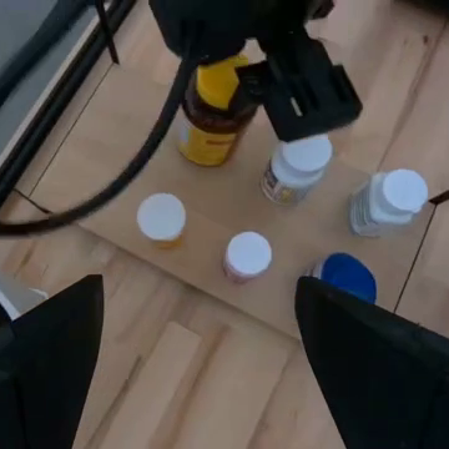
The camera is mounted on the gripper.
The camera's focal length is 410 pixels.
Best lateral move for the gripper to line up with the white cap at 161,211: left.
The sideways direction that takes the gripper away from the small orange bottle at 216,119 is left.
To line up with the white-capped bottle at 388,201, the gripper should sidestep right.
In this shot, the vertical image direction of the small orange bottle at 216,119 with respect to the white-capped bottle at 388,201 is up.
